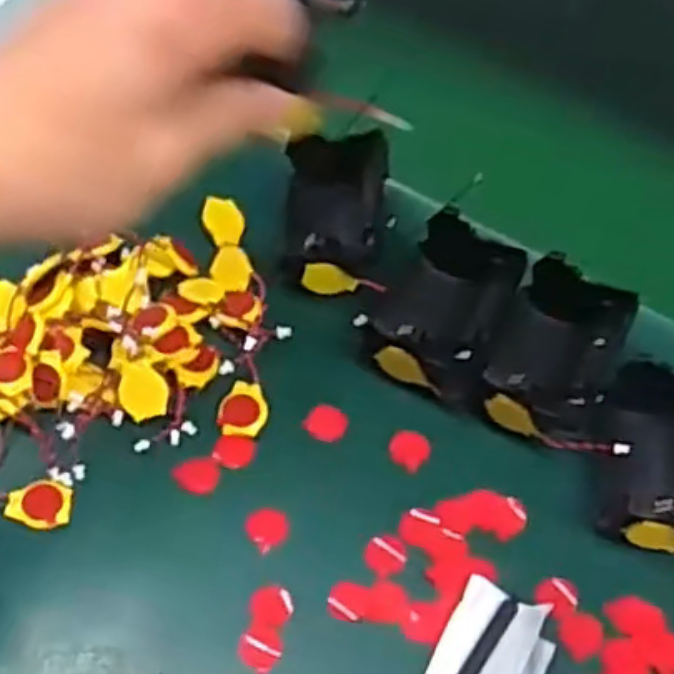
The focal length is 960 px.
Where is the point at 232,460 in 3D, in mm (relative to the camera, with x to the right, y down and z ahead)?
(-43, 50, 390)

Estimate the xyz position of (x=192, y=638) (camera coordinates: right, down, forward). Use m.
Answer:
(-0.054, 0.112, 0.349)

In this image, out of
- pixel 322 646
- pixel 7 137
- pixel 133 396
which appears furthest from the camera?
pixel 133 396

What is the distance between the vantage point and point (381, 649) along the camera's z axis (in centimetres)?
34.8

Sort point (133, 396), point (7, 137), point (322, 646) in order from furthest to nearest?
point (133, 396), point (322, 646), point (7, 137)

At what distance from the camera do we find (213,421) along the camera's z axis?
1.302ft

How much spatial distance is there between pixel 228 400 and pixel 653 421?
0.583 ft

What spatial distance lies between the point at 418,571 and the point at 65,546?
13.8cm

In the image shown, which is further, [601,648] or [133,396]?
[133,396]

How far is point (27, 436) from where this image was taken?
386 millimetres

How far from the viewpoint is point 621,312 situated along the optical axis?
16.06 inches

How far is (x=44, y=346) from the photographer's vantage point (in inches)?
15.64

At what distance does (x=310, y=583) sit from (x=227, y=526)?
0.040m

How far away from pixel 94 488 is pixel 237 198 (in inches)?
6.19

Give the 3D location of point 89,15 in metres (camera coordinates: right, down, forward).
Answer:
(-0.070, -0.089, 0.279)

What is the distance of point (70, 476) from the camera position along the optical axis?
0.378m

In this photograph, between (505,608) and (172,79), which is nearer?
(172,79)

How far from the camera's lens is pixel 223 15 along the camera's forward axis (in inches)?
11.62

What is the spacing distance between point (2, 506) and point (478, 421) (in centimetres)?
19.5

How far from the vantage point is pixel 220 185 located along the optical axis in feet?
1.498

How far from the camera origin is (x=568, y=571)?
1.217 ft

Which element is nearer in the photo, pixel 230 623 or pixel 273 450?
pixel 230 623

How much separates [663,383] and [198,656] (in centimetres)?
21.8
